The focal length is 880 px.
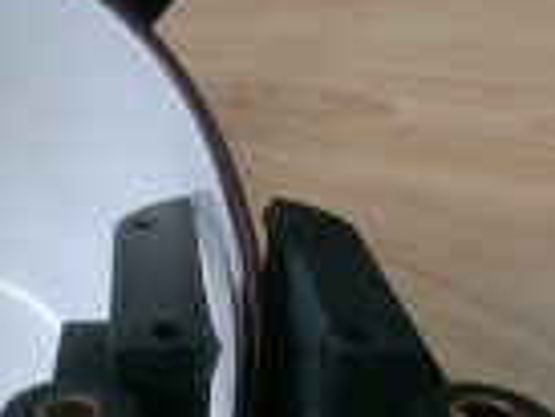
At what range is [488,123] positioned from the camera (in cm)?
30.0

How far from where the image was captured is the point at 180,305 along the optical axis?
3.19 inches

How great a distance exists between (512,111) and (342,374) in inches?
9.26

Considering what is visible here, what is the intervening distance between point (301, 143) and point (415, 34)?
2.38 inches

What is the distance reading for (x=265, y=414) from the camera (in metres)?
0.089

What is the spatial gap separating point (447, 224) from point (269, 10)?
205 millimetres

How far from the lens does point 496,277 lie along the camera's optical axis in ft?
0.845

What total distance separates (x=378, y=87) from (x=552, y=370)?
15.2 centimetres

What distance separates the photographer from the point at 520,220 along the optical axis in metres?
0.266

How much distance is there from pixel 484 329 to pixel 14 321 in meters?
0.136

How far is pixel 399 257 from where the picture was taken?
0.935 feet

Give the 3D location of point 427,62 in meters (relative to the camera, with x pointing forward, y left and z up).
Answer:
(0.341, -0.054, 0.054)

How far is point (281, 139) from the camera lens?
367mm

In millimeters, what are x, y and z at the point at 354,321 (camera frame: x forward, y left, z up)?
(80, -7, -10)

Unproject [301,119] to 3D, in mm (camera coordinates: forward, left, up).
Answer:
(368, -8, 36)

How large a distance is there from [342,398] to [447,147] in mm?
236

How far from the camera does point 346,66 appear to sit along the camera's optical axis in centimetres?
37.4

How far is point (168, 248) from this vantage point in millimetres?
91
